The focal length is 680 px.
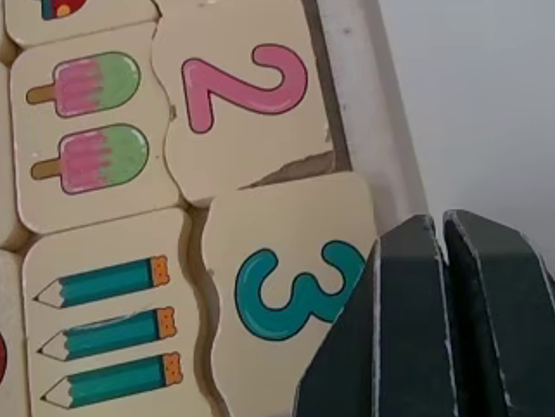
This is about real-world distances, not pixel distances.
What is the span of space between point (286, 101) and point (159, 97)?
0.88 inches

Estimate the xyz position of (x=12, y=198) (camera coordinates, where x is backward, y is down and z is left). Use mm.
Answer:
(-122, -2, 44)

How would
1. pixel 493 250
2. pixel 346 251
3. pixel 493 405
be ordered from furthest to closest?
pixel 346 251
pixel 493 250
pixel 493 405

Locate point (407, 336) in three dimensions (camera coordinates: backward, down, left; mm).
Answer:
(-68, 13, -13)

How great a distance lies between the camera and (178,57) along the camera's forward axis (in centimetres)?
12.4

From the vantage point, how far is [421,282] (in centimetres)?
7.9

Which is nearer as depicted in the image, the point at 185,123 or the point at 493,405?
the point at 493,405

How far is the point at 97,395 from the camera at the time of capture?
0.361 feet

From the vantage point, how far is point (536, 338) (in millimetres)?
66

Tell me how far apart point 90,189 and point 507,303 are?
76mm

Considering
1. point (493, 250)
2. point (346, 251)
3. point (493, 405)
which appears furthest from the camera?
point (346, 251)

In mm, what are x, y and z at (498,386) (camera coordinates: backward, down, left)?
(-63, 17, -21)

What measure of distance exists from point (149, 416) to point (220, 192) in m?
0.037

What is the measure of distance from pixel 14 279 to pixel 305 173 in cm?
5.1

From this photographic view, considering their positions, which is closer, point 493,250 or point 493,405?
point 493,405

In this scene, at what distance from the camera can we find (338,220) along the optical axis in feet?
0.366

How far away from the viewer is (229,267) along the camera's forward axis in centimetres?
11.3

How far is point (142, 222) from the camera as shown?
11.7 centimetres

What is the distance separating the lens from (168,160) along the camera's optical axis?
119 mm

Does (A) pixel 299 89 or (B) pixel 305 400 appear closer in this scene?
(B) pixel 305 400

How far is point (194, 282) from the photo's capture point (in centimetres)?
11.3
